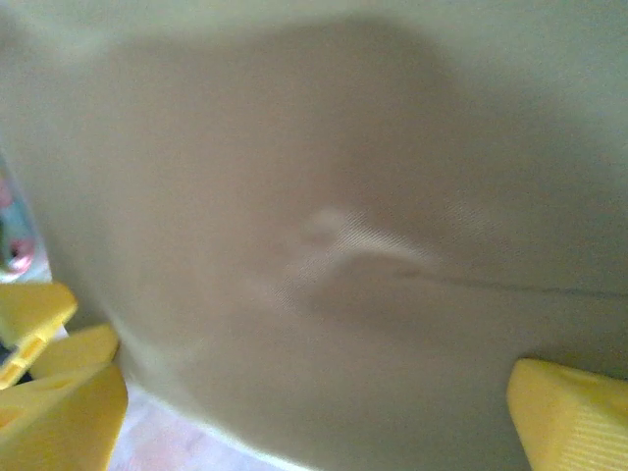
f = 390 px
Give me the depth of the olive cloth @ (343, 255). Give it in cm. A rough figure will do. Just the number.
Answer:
12
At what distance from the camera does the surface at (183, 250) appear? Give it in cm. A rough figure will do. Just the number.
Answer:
18
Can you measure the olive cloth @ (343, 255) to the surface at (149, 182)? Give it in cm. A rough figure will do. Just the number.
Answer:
11
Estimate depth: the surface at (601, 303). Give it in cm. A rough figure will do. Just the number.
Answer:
8
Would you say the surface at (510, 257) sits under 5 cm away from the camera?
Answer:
no
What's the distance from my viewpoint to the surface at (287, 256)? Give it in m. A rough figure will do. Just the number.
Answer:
0.14
